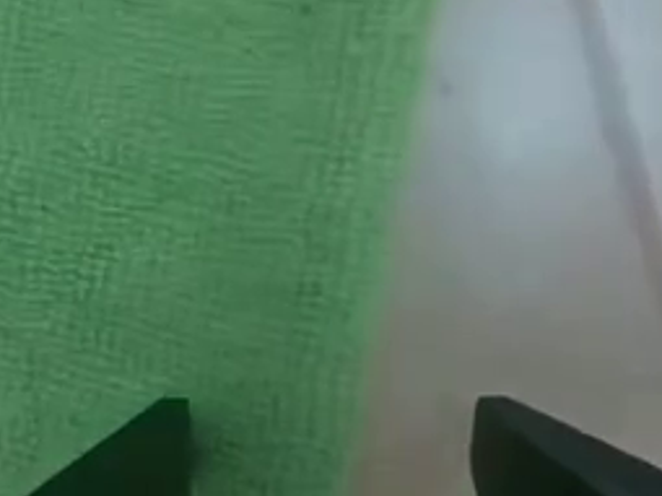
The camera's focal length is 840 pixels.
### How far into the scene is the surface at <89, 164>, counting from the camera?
Roughly 11.6 cm.

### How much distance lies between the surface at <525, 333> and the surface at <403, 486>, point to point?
approx 2.8 cm

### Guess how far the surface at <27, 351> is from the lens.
Roughly 11.6 cm.

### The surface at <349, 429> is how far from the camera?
Approximately 11.9 cm.

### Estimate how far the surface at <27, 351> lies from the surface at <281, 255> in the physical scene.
Close to 3.9 cm.

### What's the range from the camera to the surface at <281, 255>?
I'd say 11.7 cm.

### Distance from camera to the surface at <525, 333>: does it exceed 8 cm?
Yes

